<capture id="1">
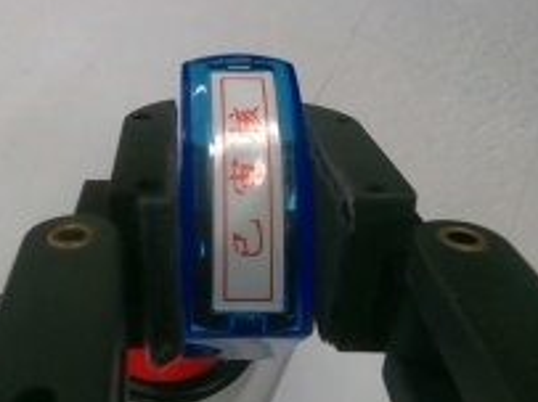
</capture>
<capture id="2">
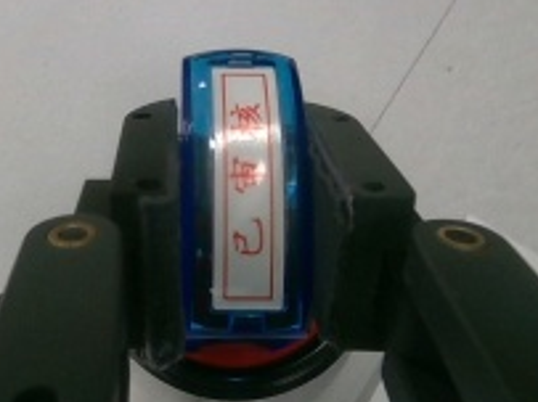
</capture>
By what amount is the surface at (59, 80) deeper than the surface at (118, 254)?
86 millimetres

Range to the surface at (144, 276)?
86 millimetres

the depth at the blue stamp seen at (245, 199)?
101 millimetres

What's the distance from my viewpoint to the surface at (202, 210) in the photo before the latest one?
99 millimetres

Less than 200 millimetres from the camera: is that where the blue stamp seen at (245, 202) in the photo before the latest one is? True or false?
True

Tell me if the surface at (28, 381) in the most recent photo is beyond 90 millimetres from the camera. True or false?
False

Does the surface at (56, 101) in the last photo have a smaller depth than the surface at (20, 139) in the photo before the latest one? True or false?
True

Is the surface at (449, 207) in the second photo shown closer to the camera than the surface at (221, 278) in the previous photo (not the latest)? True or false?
False

